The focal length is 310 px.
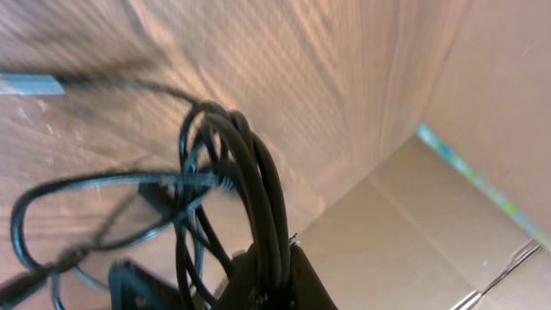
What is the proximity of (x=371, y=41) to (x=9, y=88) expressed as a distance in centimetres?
34.3

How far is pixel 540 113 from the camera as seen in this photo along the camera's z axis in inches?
20.41

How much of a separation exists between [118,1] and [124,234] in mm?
257

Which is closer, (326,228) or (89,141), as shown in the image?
(89,141)

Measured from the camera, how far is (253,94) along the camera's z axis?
29.9 centimetres

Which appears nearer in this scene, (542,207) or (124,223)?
(124,223)

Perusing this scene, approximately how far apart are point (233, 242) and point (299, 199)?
17.3cm

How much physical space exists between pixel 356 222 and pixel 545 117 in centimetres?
57.5

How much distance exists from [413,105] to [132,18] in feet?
2.193

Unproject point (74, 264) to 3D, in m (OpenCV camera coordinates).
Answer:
(-0.208, 0.113, 0.320)

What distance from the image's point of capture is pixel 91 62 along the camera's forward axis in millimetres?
179

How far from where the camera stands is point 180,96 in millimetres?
241

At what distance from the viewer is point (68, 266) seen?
0.312 meters

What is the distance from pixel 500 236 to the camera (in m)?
0.845

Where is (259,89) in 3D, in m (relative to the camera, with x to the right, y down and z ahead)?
(-0.015, -0.064, 0.299)

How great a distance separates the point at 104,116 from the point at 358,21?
0.257 meters

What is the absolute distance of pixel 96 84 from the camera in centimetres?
19.1

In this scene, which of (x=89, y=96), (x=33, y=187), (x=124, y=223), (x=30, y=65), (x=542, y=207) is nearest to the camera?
(x=30, y=65)

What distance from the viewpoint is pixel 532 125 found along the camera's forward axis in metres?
0.553

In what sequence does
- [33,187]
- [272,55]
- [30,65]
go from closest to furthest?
1. [30,65]
2. [33,187]
3. [272,55]

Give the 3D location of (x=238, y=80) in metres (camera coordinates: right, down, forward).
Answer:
(-0.032, -0.066, 0.270)

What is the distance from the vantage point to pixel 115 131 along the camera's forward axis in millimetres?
226

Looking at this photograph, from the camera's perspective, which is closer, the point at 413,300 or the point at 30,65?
the point at 30,65
